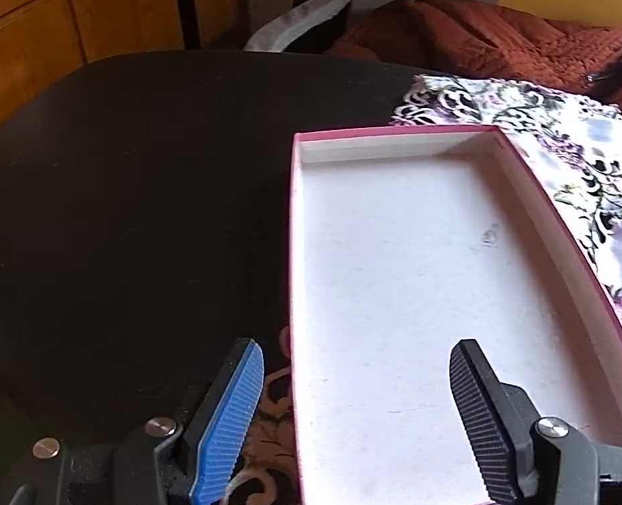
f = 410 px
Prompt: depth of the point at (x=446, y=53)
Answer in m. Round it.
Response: Depth: 0.64 meters.

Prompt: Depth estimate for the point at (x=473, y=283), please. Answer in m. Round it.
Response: The point at (x=473, y=283) sits about 0.26 meters away.

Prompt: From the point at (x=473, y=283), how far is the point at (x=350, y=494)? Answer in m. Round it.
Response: I'd say 0.16 meters.

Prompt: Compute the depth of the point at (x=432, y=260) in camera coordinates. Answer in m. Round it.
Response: Estimated at 0.27 meters.

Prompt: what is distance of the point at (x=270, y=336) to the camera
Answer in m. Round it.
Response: Maybe 0.25 meters.

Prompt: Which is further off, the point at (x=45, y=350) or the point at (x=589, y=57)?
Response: The point at (x=589, y=57), it's more distant.

